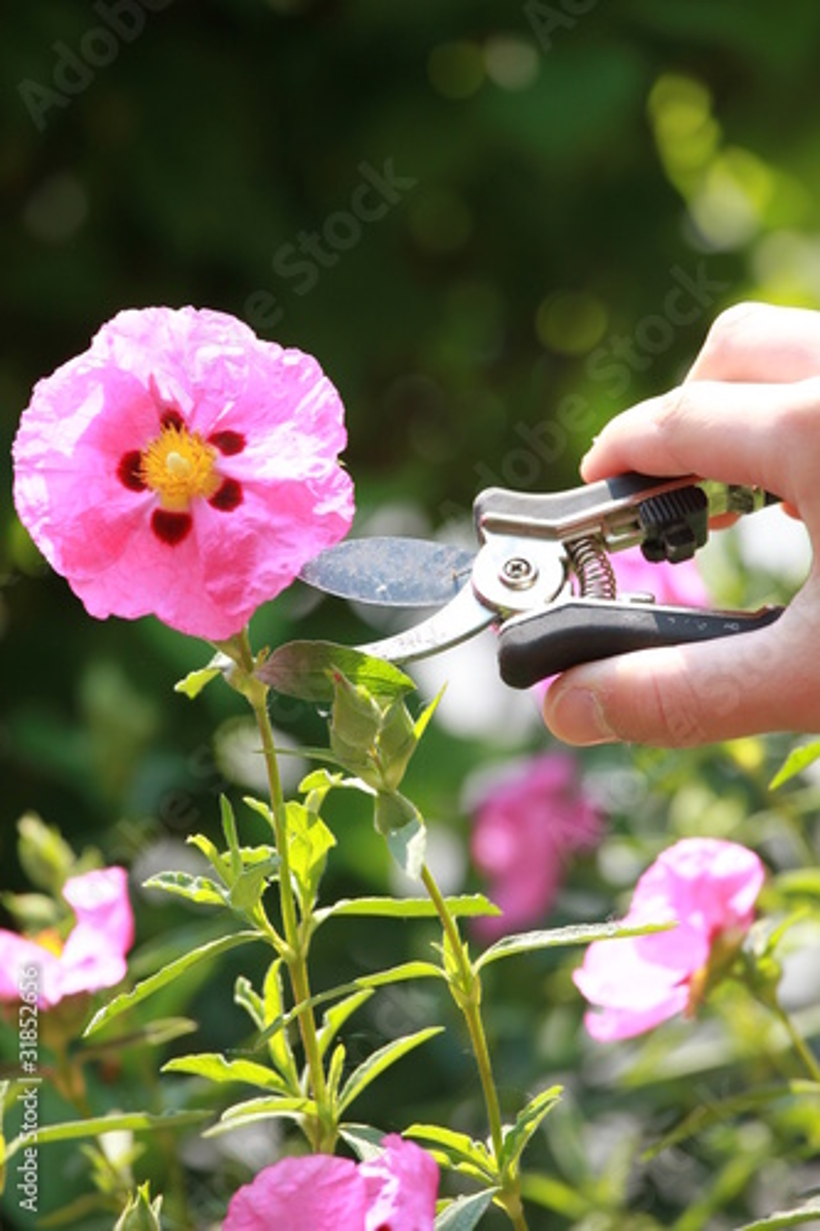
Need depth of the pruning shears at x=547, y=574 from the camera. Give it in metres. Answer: 0.811 metres
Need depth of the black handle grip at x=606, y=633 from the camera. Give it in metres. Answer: 0.772 metres
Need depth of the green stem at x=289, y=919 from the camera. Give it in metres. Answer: 0.755 metres
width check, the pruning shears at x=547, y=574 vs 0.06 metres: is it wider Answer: no
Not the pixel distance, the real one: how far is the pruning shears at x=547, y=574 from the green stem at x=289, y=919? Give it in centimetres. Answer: 11.7 centimetres
